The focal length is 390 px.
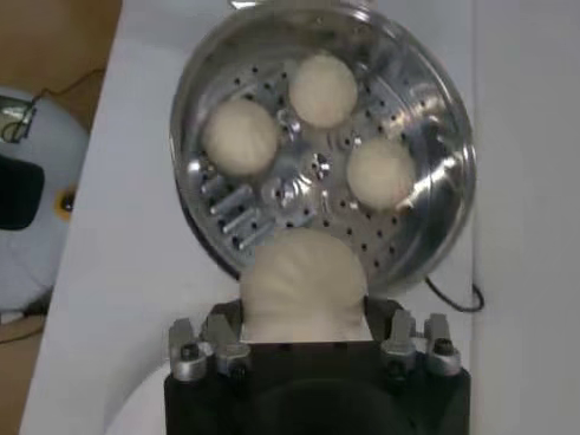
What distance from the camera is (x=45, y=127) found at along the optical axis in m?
1.01

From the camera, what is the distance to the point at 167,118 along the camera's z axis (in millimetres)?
565

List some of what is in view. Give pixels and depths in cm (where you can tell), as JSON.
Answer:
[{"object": "steamer", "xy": [435, 142], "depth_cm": 42.3}, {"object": "held baozi", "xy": [304, 284]}]

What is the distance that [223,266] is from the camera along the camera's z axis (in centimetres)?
37.5

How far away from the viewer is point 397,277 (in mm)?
378

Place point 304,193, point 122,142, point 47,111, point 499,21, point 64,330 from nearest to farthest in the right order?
point 304,193, point 64,330, point 122,142, point 499,21, point 47,111

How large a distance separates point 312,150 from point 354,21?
0.451ft

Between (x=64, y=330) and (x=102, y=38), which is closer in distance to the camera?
(x=64, y=330)

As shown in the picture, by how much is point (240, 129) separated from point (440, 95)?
0.702 ft

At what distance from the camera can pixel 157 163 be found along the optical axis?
549 mm

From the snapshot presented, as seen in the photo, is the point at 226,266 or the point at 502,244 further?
the point at 502,244

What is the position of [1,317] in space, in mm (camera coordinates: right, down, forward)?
(-703, 243, 945)

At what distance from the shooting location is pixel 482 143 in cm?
64.2

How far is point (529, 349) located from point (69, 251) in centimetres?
59.9

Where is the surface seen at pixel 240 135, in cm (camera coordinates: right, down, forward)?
(-4.7, -7.8, 37.5)

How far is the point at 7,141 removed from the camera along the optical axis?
3.396 feet

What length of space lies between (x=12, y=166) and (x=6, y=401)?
648 millimetres

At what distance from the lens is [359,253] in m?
0.42
